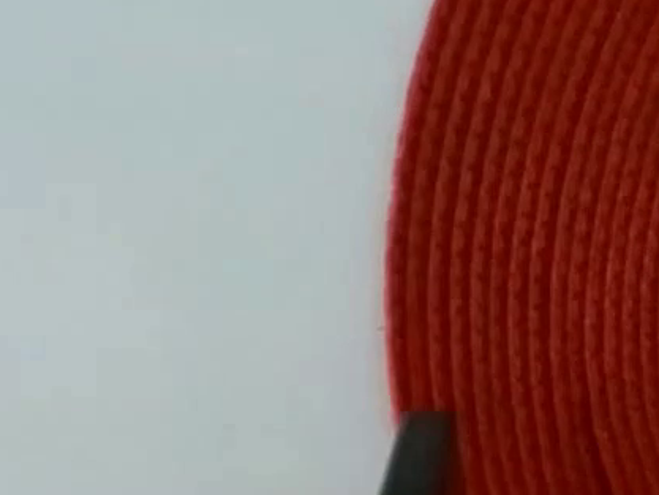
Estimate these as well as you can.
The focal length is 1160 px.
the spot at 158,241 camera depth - 23.0 cm.
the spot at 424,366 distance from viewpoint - 24.4 cm.
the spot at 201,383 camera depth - 23.8 cm.
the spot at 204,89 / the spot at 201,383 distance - 5.8 cm.
